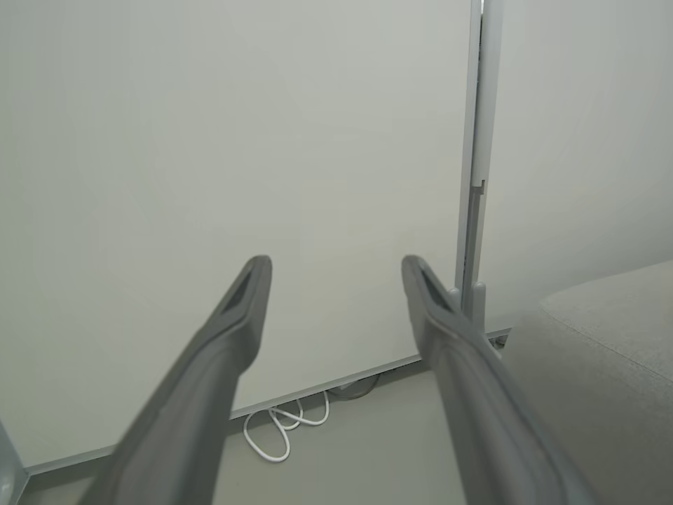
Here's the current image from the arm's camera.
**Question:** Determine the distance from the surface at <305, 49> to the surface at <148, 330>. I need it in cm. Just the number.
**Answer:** 57.2

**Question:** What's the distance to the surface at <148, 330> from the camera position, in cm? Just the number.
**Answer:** 63.3

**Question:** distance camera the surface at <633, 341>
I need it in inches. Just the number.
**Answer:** 17.2

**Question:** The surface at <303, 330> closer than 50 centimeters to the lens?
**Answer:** No.

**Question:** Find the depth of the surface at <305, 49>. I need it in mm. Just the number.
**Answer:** 574

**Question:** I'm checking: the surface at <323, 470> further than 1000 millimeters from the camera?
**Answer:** No.

